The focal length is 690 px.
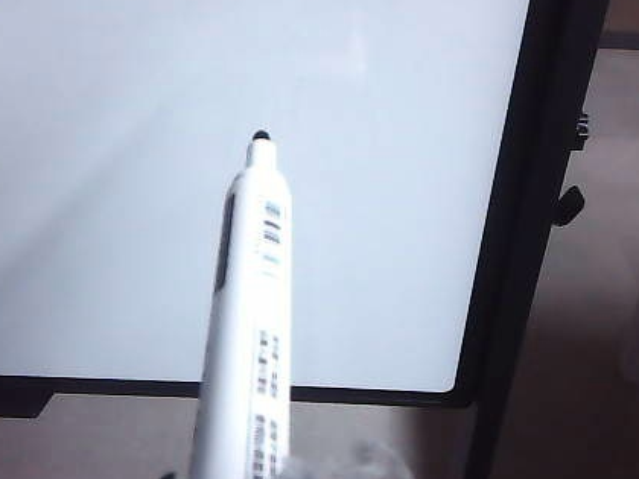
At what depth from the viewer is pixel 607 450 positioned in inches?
52.10

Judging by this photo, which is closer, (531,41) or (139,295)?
(531,41)

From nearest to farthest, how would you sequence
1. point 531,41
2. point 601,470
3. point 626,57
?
point 531,41
point 601,470
point 626,57

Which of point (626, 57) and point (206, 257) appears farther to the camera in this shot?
point (626, 57)

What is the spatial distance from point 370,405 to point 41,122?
0.321 metres

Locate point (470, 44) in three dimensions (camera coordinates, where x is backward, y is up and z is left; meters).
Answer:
(-0.383, 0.108, -0.084)

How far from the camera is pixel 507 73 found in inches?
15.45

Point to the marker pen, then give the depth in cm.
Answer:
(247, 387), 10.8 cm

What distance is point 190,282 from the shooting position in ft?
1.562

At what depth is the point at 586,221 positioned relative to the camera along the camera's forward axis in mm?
1900

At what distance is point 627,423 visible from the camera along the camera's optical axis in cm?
137.3

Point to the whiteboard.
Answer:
(114, 82)

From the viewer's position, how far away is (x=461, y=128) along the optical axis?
1.348 feet

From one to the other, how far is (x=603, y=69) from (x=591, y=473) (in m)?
1.928

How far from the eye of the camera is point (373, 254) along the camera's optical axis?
0.462m

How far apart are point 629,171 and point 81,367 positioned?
1967 millimetres

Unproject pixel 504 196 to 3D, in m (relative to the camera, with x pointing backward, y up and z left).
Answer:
(-0.433, 0.027, -0.115)

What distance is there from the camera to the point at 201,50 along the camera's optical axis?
0.385m
